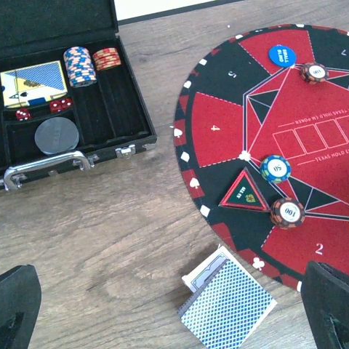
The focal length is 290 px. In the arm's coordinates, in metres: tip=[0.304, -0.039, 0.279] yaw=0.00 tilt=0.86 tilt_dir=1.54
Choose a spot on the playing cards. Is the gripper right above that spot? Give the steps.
Playing cards: at (228, 304)
Spot straight below the gripper: (162, 299)
Error right in the picture ≈ 0.070 m
Error up in the picture ≈ -0.007 m
Picture right, in the arm's axes = (cos(yaw), sin(yaw)) = (cos(0.00), sin(0.00)) = (1.000, 0.000)
Picture up, in the arm's axes = (-sin(yaw), cos(yaw)) = (0.000, 1.000)
Move = error right · picture right + error up · picture up = 0.070 · (1.000, 0.000) + (-0.007) · (0.000, 1.000) = (0.070, -0.007) m
Goal = tip + move = (0.304, -0.039) + (0.070, -0.007) = (0.374, -0.046) m
Distance to move = √(0.070² + (-0.007)²) = 0.070 m
Lined up (within 0.02 m)? 0.070 ≥ 0.02, so no
